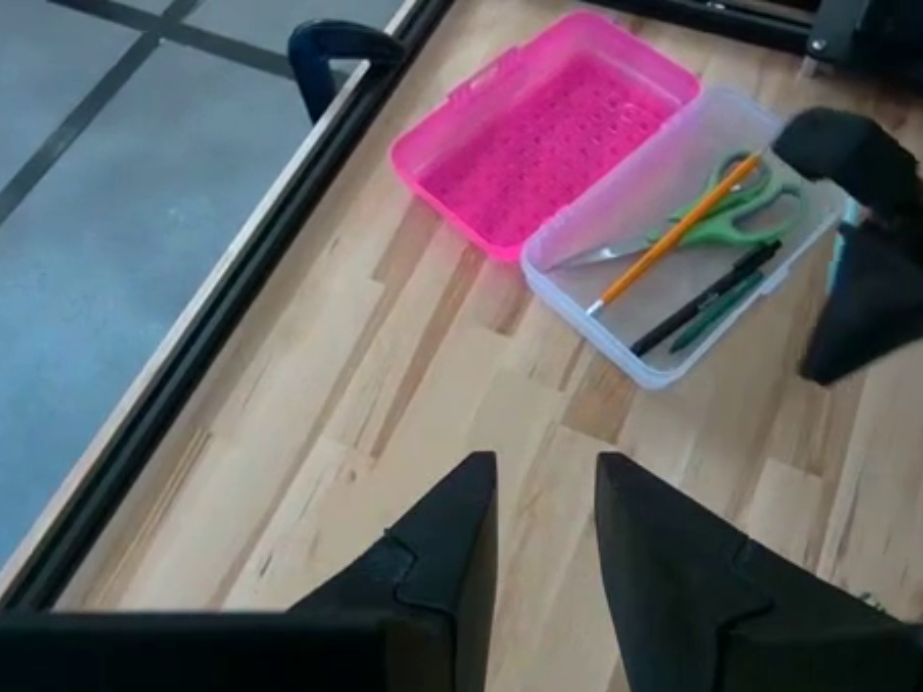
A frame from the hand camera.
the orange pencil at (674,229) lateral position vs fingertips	right: 11.4cm
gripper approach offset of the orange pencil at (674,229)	37.1cm
